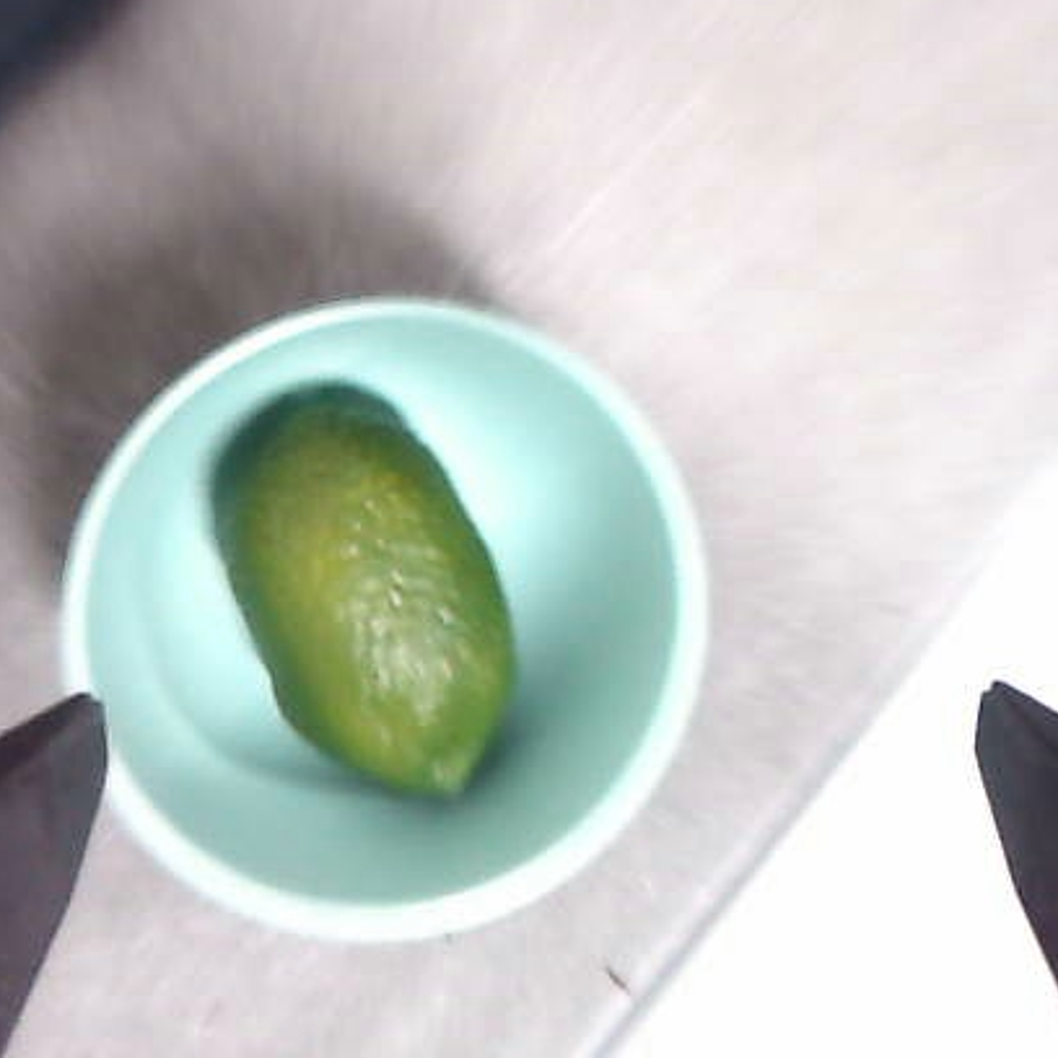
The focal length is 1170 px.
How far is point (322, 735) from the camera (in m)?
0.238
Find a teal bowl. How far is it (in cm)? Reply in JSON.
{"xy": [569, 486], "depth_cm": 26.0}
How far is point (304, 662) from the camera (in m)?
0.234
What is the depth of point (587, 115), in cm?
28.8
